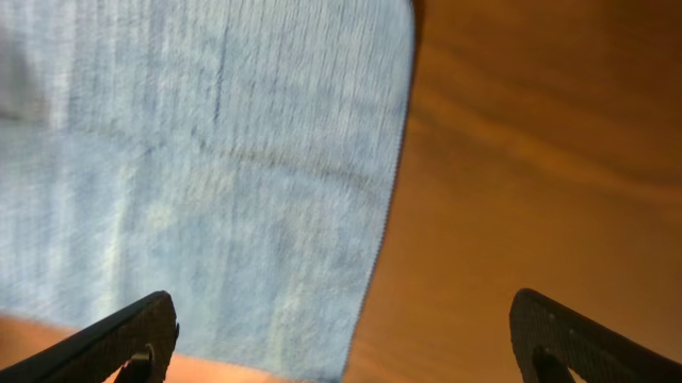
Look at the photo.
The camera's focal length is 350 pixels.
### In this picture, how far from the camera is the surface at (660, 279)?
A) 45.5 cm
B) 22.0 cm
B) 22.0 cm

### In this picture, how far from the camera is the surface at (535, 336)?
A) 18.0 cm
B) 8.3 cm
B) 8.3 cm

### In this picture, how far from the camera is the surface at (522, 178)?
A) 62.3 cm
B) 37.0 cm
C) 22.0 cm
C) 22.0 cm

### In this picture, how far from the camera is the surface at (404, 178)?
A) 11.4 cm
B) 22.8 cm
B) 22.8 cm

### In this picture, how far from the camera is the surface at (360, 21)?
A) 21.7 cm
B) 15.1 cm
A) 21.7 cm

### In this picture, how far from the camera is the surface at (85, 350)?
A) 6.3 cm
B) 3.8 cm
A) 6.3 cm

